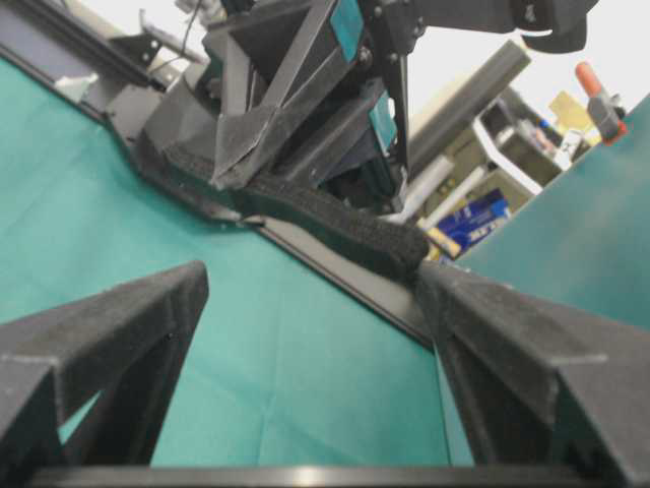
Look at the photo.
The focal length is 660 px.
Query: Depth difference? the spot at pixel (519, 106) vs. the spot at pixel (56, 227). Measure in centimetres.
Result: That's about 246.4 cm.
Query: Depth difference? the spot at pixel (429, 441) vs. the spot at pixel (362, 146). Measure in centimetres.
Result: That's about 45.5 cm.
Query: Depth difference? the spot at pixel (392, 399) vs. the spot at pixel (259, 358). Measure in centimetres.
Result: That's about 10.5 cm.
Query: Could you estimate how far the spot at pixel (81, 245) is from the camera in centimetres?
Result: I'd estimate 54.2 cm.
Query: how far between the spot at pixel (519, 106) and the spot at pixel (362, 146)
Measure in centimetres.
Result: About 297.6 cm, straight-line.
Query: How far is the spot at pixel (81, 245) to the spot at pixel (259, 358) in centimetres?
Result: Around 18.1 cm, point to point.
